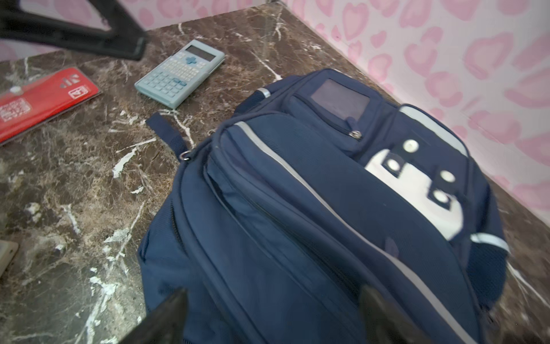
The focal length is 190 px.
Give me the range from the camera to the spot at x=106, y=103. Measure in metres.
0.325 m.
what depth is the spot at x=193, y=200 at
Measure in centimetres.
16.4 cm.
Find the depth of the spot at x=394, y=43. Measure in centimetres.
42.7 cm.
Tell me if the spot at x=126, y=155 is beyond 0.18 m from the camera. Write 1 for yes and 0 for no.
1
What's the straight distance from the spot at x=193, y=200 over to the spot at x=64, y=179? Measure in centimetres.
23.4 cm.
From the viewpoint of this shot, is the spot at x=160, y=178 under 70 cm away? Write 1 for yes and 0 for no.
1
